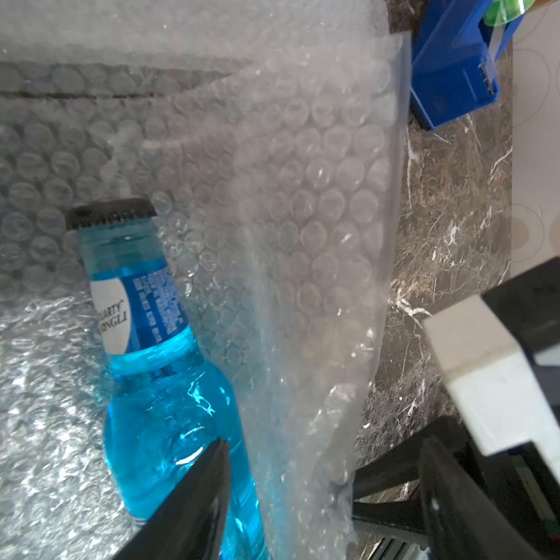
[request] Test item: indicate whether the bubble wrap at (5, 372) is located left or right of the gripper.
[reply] left
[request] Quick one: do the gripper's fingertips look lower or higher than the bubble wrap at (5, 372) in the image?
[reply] lower
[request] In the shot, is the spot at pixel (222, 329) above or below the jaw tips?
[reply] above
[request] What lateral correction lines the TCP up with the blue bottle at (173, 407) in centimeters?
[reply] left: 5.7 cm
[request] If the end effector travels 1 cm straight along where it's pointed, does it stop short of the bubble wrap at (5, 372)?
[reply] yep
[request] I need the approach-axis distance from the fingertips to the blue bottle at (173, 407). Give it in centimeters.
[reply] 2.3 cm
